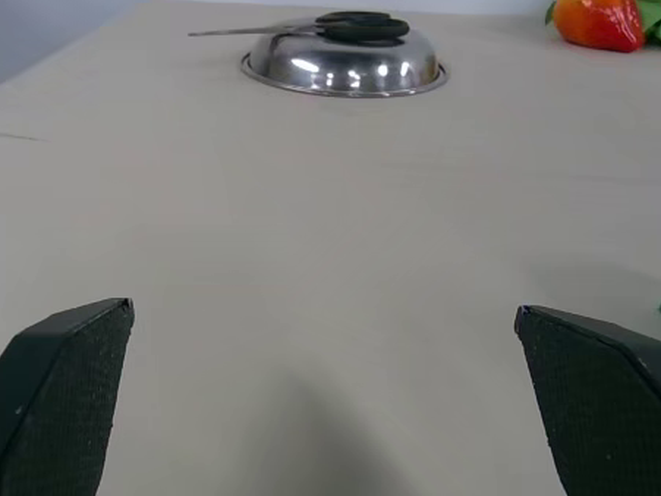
(1) how much further back is pixel x=5, y=169 compared to pixel x=32, y=405
Round it.
Solution: That's about 21 cm.
(2) Tell me the distance from the viewpoint to pixel x=329, y=495. Round it.
Solution: The depth is 13 cm.
(3) At what distance from the camera does pixel x=437, y=176 appear? Round it.
Solution: I'd say 29 cm.
